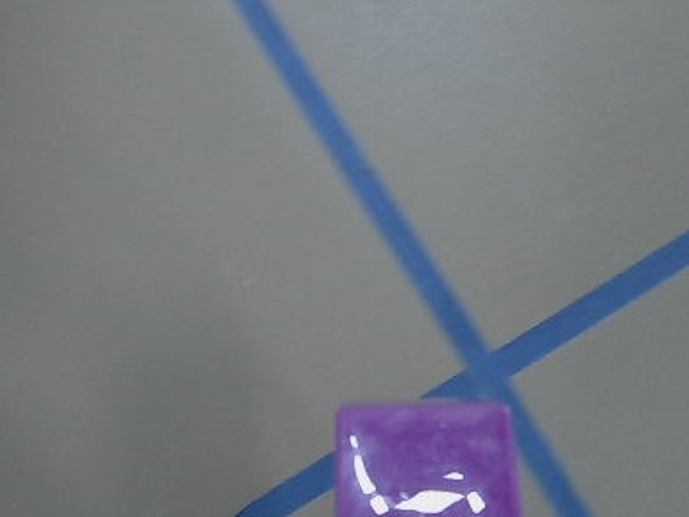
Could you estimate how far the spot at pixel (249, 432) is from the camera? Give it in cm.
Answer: Roughly 25.1 centimeters from the viewpoint.
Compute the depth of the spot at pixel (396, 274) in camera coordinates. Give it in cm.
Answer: The depth is 25.8 centimeters.
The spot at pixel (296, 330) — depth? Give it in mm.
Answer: The spot at pixel (296, 330) sits about 257 millimeters away.
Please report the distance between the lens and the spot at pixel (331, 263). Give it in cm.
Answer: That's 26.1 centimeters.
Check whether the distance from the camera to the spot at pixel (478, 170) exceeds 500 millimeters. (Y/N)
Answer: N
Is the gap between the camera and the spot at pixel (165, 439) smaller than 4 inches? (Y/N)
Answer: N
